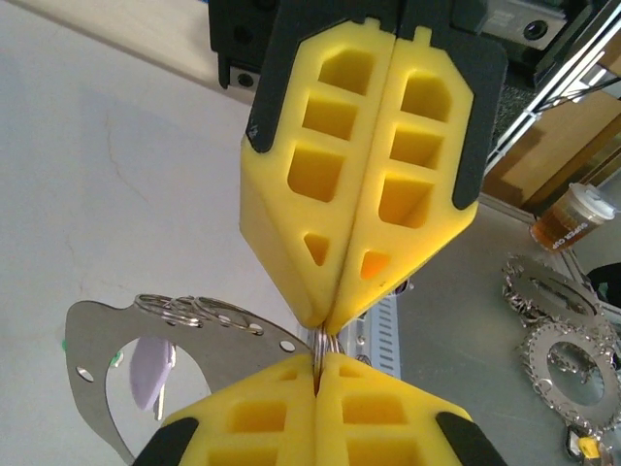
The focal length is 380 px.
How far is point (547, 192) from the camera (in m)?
1.022
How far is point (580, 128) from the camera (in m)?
0.894
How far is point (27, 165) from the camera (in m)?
0.435
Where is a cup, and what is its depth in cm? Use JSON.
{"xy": [580, 211], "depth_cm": 71.1}
